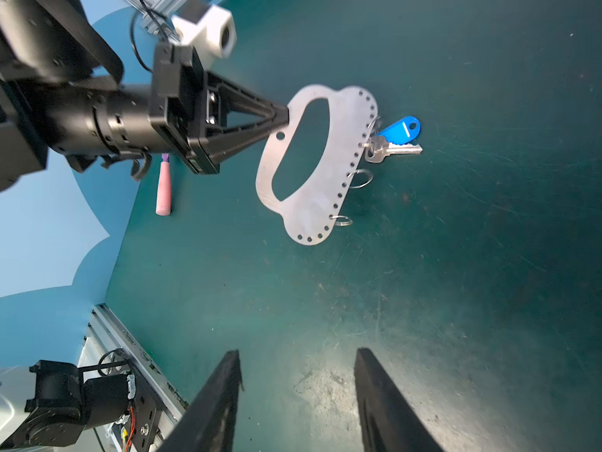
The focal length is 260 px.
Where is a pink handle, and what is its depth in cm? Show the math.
Pixel: (164, 181)
Edges: (162, 215), (166, 161)
Span in pixels = sqrt((166 - 162)^2 + (215 - 161)^2) = 54 px
Actual span ≈ 10.6 cm
Depth = focal length * actual span / span in pixels = 260 * 10.6 / 54 = 51.0 cm
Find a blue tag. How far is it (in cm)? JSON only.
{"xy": [404, 130], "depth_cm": 24.4}
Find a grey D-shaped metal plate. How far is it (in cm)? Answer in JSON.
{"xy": [308, 209], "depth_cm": 29.7}
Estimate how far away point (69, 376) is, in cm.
36.4
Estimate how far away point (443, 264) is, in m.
0.202
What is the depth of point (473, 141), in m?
0.210
